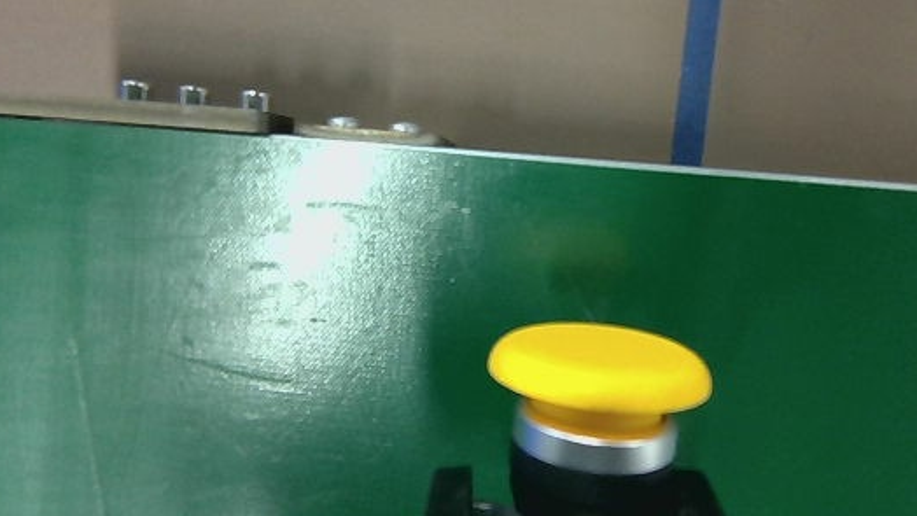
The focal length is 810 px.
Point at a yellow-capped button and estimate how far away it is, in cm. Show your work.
Pixel: (601, 380)
Opposite edges: (489, 366), (710, 394)
Apparent span = √((710 - 489)² + (394 - 366)²) = 223 px
Physical span ≈ 4.0 cm
Distance = focal length × physical span / apparent span = 810 × 4.0 / 223 = 14.5 cm
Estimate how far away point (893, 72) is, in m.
0.26
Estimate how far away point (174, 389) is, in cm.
19.5
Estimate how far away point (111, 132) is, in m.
0.19
